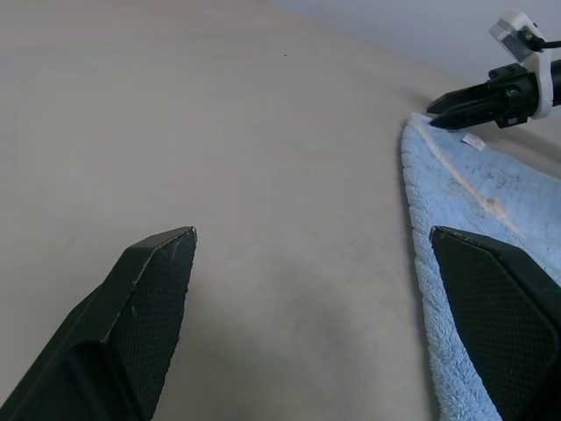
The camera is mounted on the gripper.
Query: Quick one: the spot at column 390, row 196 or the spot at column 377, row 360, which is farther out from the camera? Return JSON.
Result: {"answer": "spot at column 390, row 196"}
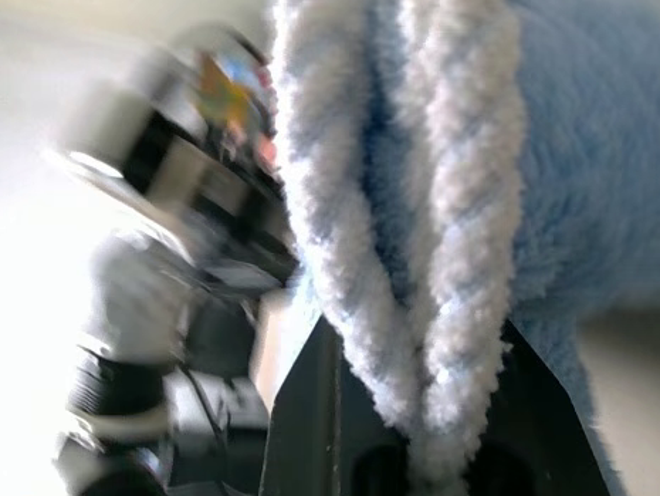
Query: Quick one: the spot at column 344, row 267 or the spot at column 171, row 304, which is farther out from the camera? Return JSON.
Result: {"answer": "spot at column 171, row 304"}
